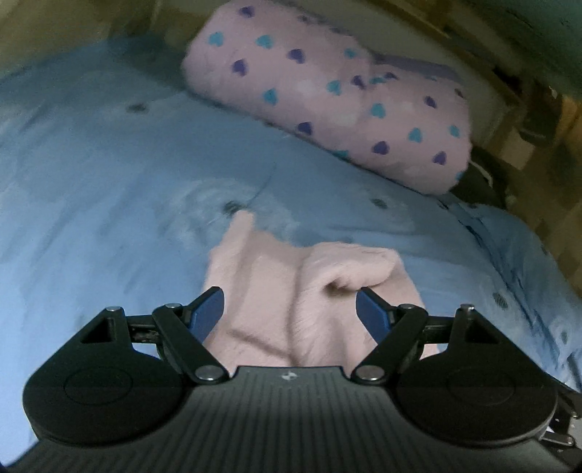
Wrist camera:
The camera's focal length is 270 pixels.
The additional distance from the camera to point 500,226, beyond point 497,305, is 25 centimetres.
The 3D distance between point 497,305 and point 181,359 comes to 64 centimetres.
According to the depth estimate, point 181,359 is 6 centimetres from the camera.
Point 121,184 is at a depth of 31 centimetres.
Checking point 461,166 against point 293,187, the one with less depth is point 293,187.
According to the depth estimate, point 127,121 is 44 centimetres from the camera.
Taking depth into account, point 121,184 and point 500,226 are 100 centimetres apart.
